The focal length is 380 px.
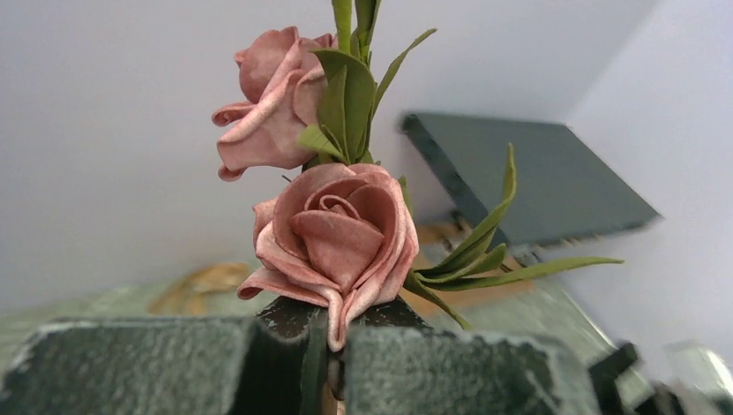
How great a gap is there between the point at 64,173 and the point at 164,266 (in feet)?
0.77

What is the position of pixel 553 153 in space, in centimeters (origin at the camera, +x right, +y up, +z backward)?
(37.0, 10.7, -74.8)

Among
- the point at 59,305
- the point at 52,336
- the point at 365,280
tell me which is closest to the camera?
the point at 52,336

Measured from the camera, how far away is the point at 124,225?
534 mm

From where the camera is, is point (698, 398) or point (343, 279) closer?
point (343, 279)

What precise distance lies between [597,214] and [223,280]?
64.5 centimetres

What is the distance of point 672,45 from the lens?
74.6 cm

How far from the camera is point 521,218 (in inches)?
21.37

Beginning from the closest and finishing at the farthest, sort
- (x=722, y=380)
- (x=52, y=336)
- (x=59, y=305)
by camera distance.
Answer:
1. (x=52, y=336)
2. (x=722, y=380)
3. (x=59, y=305)

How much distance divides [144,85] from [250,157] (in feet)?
1.26

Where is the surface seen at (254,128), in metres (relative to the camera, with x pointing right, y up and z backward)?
(-0.032, 0.022, -0.108)

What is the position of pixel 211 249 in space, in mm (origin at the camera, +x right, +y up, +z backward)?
(-267, -72, -656)

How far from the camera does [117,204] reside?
0.50m

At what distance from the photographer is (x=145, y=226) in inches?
21.80

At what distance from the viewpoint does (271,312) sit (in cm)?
8.3

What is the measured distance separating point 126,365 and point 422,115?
66.4 cm

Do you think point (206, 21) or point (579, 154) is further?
point (579, 154)

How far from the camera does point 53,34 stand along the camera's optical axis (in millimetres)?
346

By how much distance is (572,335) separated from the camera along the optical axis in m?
0.86

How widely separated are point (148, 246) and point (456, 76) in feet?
1.86

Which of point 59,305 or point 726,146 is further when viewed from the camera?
point 726,146

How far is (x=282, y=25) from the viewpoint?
44.5 cm

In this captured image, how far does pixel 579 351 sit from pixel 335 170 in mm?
938
